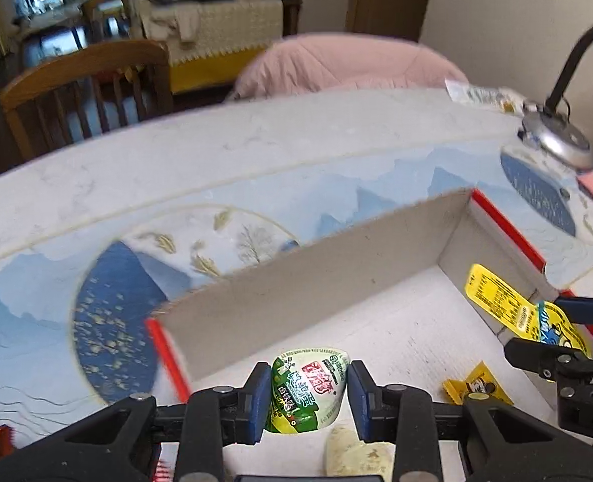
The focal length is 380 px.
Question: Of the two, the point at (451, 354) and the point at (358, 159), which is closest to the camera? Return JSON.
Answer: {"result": "point at (451, 354)"}

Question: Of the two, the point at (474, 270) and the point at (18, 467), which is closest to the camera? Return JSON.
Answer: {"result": "point at (18, 467)"}

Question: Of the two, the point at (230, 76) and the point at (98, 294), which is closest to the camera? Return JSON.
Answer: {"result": "point at (98, 294)"}

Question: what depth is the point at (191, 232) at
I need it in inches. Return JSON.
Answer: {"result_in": 15.3}

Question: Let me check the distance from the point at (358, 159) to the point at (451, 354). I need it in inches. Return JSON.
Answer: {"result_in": 11.2}

